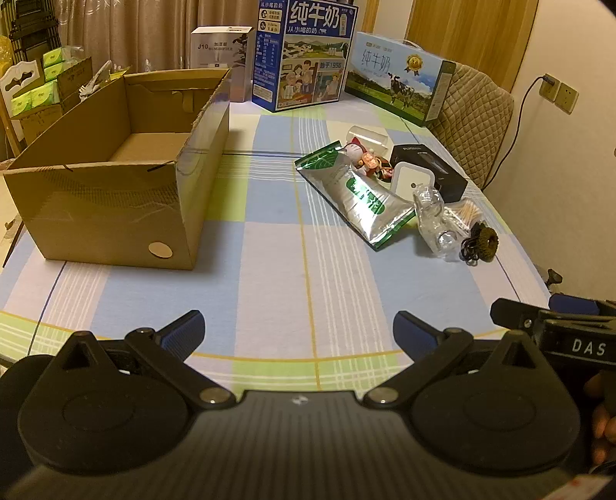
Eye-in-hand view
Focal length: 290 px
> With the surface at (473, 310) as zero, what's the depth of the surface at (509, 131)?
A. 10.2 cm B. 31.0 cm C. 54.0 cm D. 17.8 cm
C
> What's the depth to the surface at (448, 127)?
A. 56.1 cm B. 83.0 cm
B
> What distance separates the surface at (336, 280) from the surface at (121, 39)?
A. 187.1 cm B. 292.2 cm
A
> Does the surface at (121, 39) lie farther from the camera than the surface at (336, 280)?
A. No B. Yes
B
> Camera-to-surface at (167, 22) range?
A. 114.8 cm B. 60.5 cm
A
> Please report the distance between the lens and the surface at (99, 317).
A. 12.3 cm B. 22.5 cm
B
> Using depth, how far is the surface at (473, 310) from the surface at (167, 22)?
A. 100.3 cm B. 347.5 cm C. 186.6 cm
C
